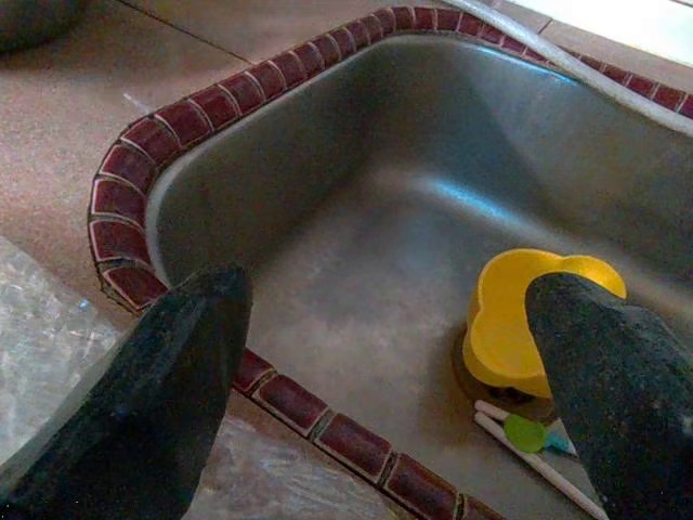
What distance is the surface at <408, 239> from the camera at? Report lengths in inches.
14.8 inches

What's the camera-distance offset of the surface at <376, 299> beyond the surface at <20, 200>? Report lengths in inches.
7.7 inches

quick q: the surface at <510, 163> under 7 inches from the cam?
no

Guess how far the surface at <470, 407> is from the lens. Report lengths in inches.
11.7 inches

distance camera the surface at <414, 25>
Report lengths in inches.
12.3 inches

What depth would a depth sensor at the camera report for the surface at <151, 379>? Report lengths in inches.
2.4 inches

